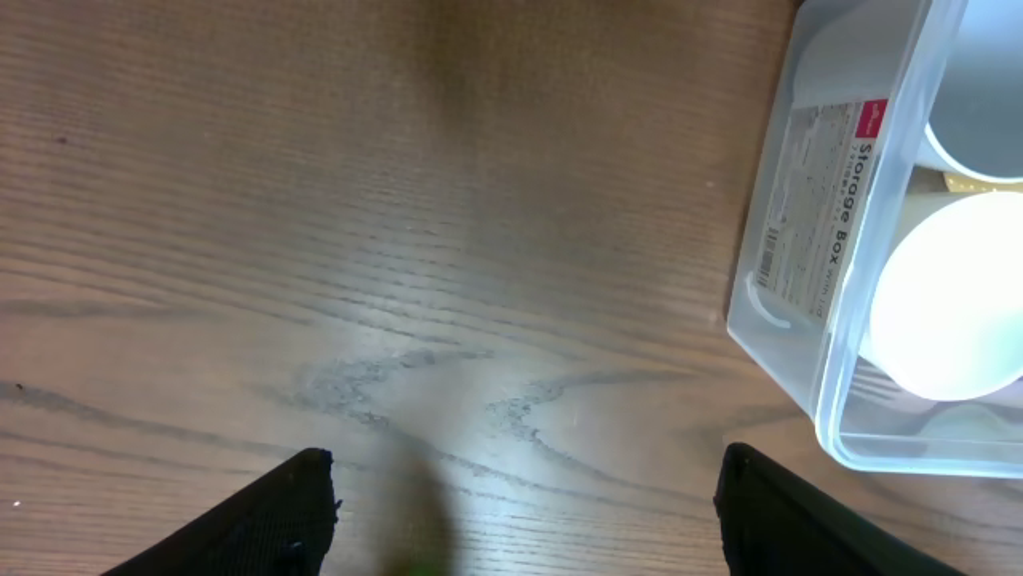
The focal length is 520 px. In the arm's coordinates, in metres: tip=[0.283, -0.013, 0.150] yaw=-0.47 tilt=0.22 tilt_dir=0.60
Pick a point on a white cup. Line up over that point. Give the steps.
White cup: at (943, 341)
Where the gripper would land: (477, 270)
Gap right in the picture ≈ 0.164 m
Gap up in the picture ≈ -0.007 m
Picture right, in the arm's axes = (cos(yaw), sin(yaw)) = (cos(-0.47), sin(-0.47)) = (0.892, -0.453)
Picture up, in the arm's axes = (-sin(yaw), cos(yaw)) = (0.453, 0.892)
Move = gap right * picture right + gap up * picture up = 0.164 * (0.892, -0.453) + (-0.007) * (0.453, 0.892) = (0.143, -0.081) m
Goal = tip + move = (0.283, -0.013) + (0.143, -0.081) = (0.426, -0.094) m
Length of the move = sqrt(0.143^2 + (-0.081)^2) = 0.164 m
Lined up already (within 0.02 m)? 0.164 >= 0.02, so no
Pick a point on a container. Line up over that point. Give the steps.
Container: at (871, 45)
Where the gripper would land: (477, 270)
Gap right in the picture ≈ 0.133 m
Gap up in the picture ≈ 0.093 m
Picture right, in the arm's axes = (cos(yaw), sin(yaw)) = (cos(-0.47), sin(-0.47)) = (0.892, -0.453)
Picture up, in the arm's axes = (-sin(yaw), cos(yaw)) = (0.453, 0.892)
Move = gap right * picture right + gap up * picture up = 0.133 * (0.892, -0.453) + 0.093 * (0.453, 0.892) = (0.161, 0.023) m
Goal = tip + move = (0.283, -0.013) + (0.161, 0.023) = (0.444, 0.010) m
Length of the move = sqrt(0.161^2 + 0.023^2) = 0.163 m
Lined up already (within 0.02 m)? 0.163 >= 0.02, so no
